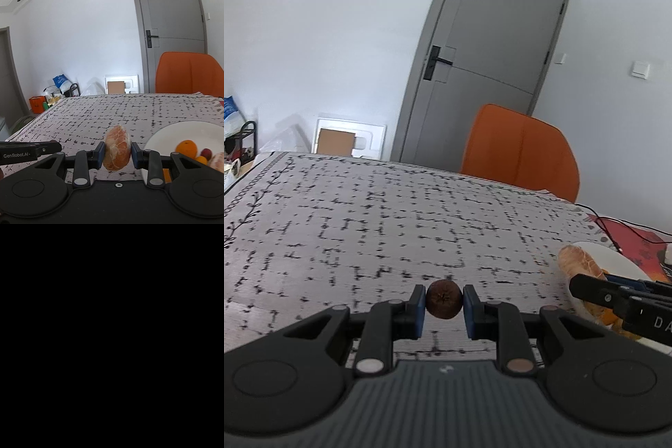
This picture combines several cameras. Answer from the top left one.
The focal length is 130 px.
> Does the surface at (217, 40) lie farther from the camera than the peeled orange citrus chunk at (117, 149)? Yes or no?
Yes.
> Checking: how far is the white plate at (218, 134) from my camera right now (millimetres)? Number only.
189
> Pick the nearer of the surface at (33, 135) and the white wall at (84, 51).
surface at (33, 135)
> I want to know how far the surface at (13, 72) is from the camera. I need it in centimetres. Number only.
197.6
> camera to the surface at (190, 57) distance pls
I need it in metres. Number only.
0.618
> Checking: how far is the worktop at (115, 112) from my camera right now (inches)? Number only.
15.6
